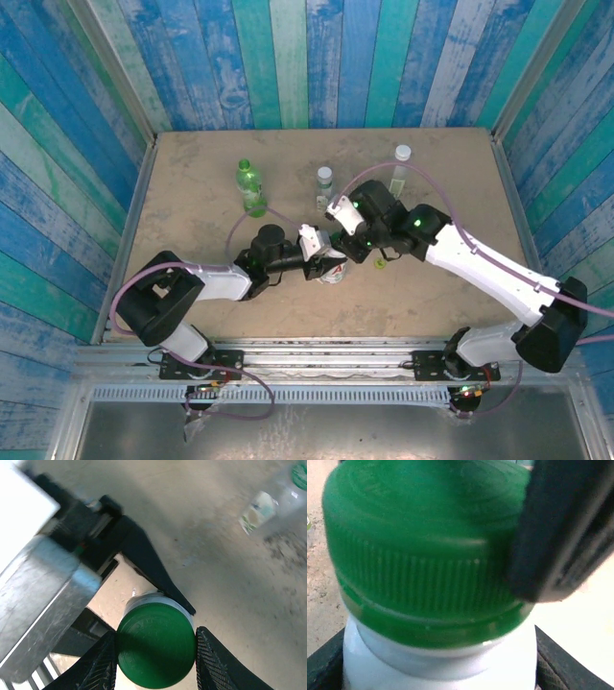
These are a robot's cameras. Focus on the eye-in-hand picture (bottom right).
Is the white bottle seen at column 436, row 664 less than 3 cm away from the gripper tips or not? no
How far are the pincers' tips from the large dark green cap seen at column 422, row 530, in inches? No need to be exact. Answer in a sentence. The Euclidean distance from the gripper fingertips to the large dark green cap seen at column 422, row 530 is 3 in.
